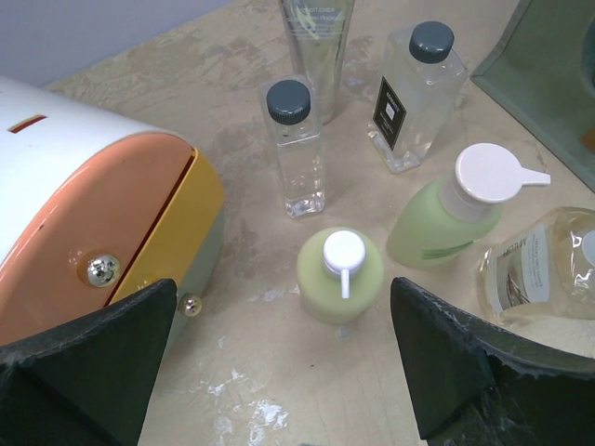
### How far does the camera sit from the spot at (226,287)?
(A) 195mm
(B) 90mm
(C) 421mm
(C)

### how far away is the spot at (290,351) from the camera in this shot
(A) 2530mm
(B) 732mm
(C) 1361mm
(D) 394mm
(D)

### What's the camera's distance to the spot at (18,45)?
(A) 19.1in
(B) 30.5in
(A)

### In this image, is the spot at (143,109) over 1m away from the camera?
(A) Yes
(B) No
(B)

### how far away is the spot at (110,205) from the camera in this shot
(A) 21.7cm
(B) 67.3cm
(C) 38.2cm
(A)

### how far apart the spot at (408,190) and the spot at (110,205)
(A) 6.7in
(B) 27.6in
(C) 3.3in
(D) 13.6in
(D)

